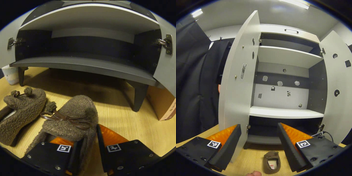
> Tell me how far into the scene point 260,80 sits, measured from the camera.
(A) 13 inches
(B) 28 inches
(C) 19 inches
(B)
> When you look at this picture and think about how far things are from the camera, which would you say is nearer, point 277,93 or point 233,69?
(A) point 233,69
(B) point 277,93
(A)
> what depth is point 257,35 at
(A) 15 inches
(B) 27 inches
(A)
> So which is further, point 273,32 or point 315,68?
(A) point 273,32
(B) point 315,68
(B)
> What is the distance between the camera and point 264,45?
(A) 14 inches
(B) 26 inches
(B)
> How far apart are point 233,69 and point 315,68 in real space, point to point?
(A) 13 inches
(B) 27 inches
(B)
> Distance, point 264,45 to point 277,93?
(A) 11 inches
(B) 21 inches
(B)
